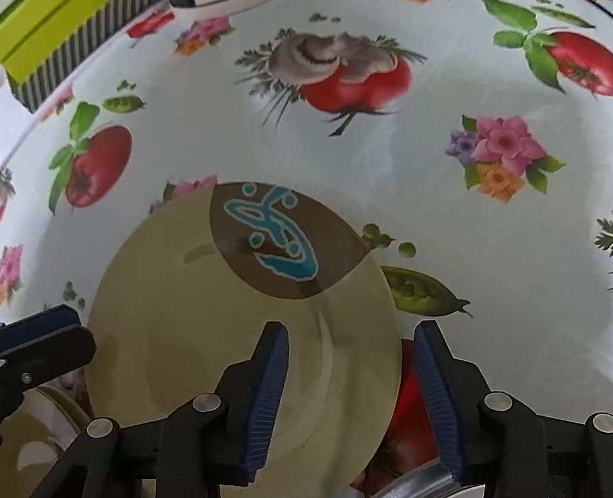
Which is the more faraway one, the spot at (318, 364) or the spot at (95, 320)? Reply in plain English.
From the camera's viewpoint, the farther of the spot at (318, 364) and the spot at (95, 320) is the spot at (95, 320).
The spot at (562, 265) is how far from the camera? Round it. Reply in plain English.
Seen from the camera, the spot at (562, 265) lies at a depth of 14 centimeters.
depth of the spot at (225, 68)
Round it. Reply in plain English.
Measured from the camera, the spot at (225, 68) is 23 centimeters away.
